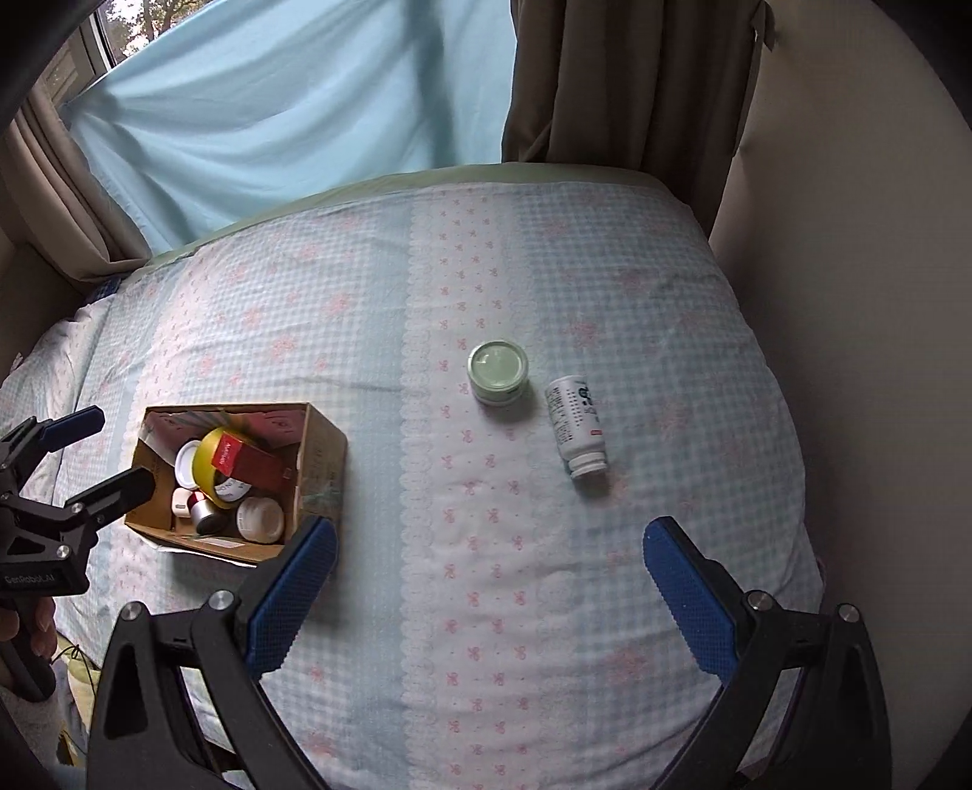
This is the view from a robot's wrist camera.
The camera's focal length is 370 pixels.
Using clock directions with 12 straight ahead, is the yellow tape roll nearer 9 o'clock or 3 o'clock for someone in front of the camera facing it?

3 o'clock

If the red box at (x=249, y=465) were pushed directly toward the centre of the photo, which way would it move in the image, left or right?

right

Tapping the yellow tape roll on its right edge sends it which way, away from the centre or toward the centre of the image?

away from the centre

